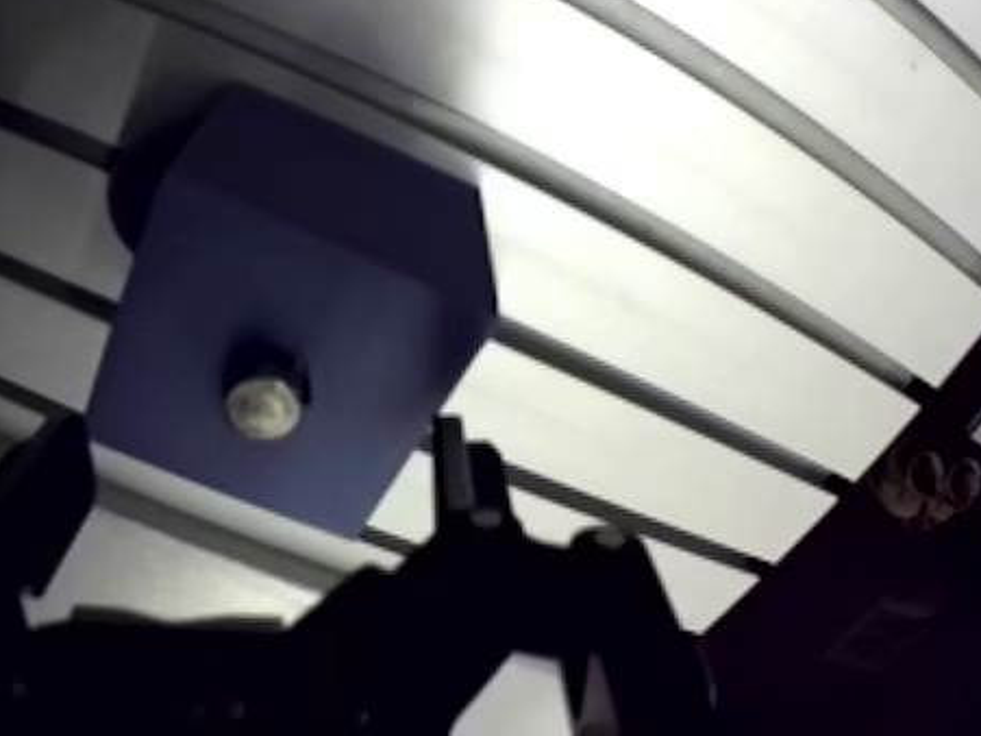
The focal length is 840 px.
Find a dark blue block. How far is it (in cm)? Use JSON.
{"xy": [314, 253], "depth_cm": 16.6}
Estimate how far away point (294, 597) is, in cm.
31.5
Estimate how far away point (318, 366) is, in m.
0.181
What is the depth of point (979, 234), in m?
0.230
